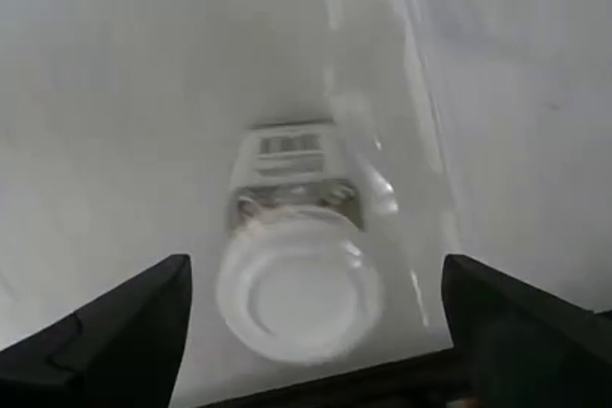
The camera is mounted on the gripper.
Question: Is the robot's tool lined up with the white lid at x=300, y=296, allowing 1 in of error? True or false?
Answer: true

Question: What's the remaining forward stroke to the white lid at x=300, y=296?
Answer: ~0.6 in

